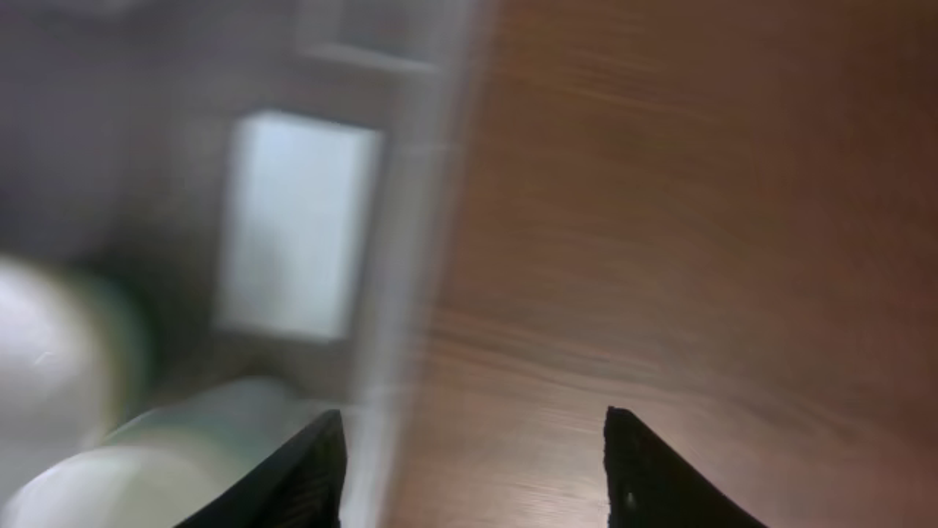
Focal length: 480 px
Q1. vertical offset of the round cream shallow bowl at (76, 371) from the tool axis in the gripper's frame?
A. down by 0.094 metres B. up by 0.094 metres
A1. A

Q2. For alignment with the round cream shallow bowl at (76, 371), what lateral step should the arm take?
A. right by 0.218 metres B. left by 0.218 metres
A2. B

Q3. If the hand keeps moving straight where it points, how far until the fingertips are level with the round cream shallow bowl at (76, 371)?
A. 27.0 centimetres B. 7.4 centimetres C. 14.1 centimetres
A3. C

